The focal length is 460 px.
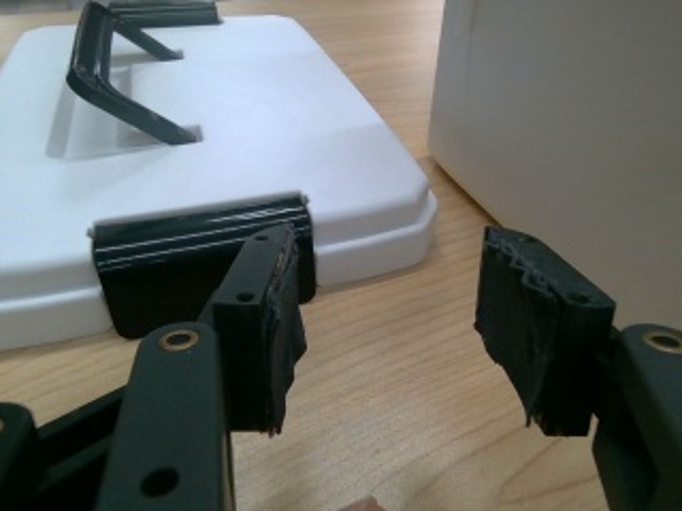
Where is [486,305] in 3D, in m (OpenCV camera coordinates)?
(0.033, 0.011, 0.104)

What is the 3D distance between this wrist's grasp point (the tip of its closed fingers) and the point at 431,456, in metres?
0.050

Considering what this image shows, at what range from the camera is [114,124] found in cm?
20.7

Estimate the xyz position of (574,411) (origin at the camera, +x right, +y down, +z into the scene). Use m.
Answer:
(0.041, 0.027, 0.080)

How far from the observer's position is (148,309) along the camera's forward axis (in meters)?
0.145

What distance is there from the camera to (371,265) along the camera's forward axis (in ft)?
0.554

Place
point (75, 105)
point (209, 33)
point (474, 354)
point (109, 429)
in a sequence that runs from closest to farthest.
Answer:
point (109, 429), point (474, 354), point (75, 105), point (209, 33)

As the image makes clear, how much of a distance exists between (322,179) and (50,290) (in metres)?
0.095

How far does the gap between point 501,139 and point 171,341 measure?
0.153 m

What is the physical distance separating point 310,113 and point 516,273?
0.482 ft

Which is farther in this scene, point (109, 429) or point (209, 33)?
point (209, 33)

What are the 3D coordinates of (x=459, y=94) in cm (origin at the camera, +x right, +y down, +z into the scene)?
(5.1, -6.9, 19.8)

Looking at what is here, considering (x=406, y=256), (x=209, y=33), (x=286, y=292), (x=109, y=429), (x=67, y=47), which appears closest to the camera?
(x=109, y=429)

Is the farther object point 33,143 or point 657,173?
point 33,143

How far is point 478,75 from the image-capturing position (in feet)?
0.602

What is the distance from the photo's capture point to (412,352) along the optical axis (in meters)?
0.150

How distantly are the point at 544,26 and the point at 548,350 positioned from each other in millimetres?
121

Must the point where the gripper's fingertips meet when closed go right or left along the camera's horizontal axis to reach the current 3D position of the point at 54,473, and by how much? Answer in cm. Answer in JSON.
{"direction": "left", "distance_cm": 4.7}

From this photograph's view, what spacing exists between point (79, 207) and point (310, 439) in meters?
0.106

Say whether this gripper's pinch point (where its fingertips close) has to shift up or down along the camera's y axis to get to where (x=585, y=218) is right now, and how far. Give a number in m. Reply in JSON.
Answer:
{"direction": "up", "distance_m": 0.020}

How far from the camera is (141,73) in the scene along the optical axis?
0.237 meters

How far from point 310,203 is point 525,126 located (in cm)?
8.3

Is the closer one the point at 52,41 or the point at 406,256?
the point at 406,256

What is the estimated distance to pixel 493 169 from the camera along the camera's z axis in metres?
0.190

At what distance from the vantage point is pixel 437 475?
12.1 centimetres

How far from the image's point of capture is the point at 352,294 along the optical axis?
0.167 metres

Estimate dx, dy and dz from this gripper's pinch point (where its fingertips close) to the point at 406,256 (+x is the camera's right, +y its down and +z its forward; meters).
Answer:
(0.014, -0.007, 0.060)
